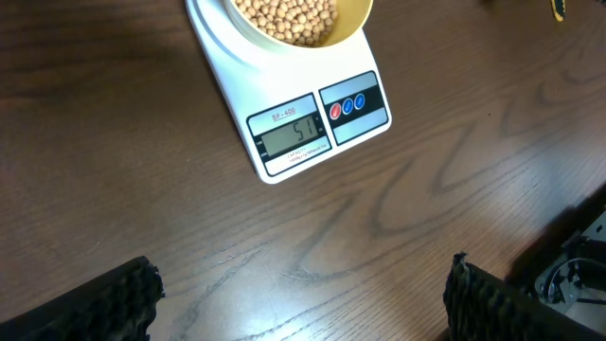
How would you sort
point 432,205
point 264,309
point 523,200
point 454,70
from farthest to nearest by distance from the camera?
1. point 523,200
2. point 454,70
3. point 432,205
4. point 264,309

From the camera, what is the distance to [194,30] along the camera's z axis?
0.263 m

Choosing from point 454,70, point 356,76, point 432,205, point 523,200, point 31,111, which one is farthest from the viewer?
point 523,200

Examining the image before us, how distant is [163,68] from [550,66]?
0.525 m

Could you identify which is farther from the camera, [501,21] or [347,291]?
[501,21]

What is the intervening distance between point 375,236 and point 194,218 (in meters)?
0.180

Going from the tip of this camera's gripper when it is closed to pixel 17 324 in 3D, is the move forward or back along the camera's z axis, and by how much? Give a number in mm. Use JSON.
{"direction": "back", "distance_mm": 38}

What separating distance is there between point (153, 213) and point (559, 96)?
0.563 m

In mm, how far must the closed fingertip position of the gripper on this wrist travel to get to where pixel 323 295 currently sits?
219

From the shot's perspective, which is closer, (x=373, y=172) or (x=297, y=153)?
(x=297, y=153)

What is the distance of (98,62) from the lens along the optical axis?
235 mm

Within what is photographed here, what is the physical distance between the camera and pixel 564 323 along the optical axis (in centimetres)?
6.2

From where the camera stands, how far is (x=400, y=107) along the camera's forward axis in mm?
342

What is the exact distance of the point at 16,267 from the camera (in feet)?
0.690

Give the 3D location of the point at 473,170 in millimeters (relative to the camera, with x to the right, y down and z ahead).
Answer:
(209, -1, 381)

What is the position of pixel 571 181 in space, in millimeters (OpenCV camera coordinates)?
(399, 16, 457)

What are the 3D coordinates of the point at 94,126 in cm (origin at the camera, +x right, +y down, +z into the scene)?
(-16.1, -3.4, 23.2)

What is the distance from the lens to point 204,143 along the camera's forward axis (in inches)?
10.30

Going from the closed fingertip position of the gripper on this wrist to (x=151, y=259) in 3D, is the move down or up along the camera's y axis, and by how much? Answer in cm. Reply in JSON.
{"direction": "down", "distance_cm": 3.6}

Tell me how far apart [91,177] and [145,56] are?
4.11 inches

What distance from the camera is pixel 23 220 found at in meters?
0.213

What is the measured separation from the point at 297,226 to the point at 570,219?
0.433 meters

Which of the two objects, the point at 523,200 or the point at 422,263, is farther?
the point at 523,200

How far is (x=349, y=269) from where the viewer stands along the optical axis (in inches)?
12.13

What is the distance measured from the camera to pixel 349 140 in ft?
0.976

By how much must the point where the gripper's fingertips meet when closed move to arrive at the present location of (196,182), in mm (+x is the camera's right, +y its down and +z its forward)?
(-91, -24, 163)

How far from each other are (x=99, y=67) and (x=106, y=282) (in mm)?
222
